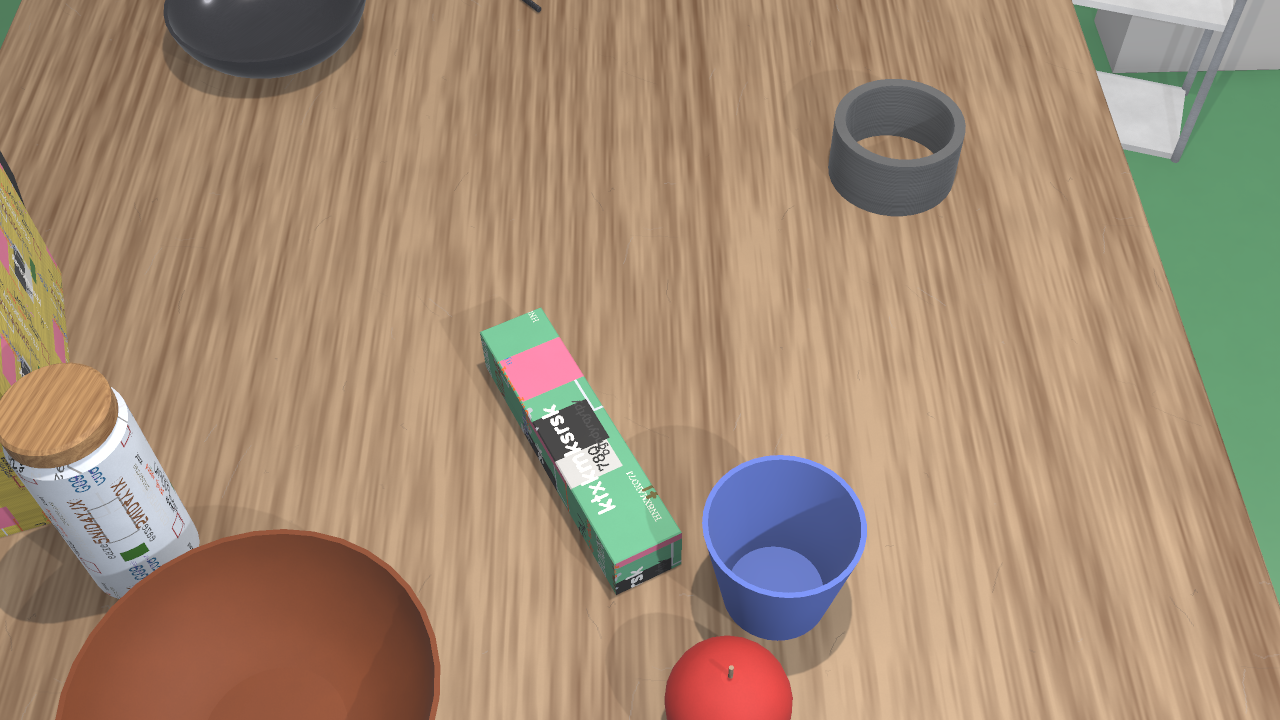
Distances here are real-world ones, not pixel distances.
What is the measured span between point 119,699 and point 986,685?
0.463 meters

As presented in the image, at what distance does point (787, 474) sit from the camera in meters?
0.721

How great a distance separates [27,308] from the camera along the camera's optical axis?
792mm

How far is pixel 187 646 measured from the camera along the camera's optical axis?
716mm

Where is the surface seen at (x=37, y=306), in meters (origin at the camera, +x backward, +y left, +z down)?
(-0.818, 0.376, -0.033)

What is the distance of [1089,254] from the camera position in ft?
2.962

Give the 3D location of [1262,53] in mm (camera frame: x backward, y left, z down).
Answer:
(-2077, -988, -486)

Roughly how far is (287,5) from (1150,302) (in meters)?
0.711

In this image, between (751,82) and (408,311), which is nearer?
(408,311)

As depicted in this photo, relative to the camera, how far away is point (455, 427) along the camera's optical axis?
0.824 metres

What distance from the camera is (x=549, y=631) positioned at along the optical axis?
0.738m

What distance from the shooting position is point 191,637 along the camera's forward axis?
2.355 feet

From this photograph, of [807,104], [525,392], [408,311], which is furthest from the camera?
[807,104]

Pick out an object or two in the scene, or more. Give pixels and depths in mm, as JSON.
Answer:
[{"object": "bowl", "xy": [262, 33], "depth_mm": 1058}]

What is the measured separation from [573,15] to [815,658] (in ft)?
1.923

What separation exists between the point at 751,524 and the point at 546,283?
0.245 metres

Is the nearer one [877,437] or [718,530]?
[718,530]

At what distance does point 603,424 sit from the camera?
2.550ft
